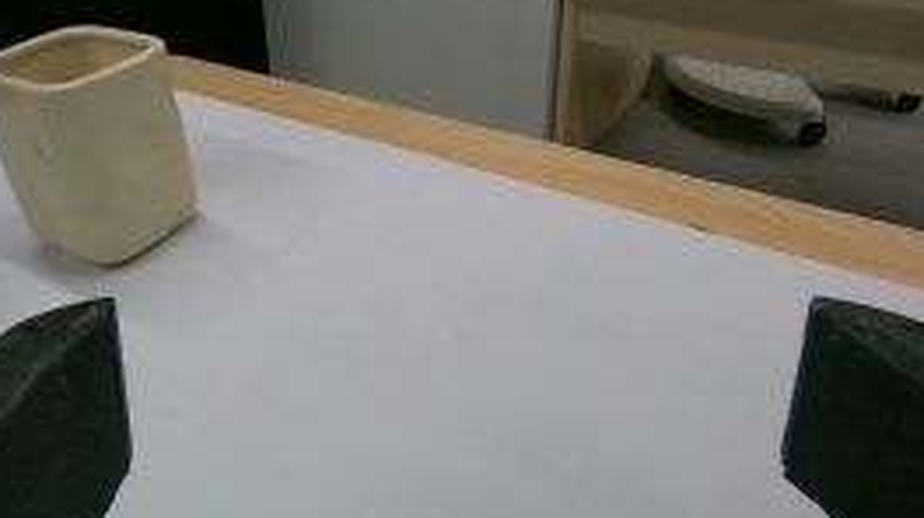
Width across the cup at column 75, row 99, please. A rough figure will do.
Approximately 94 millimeters.
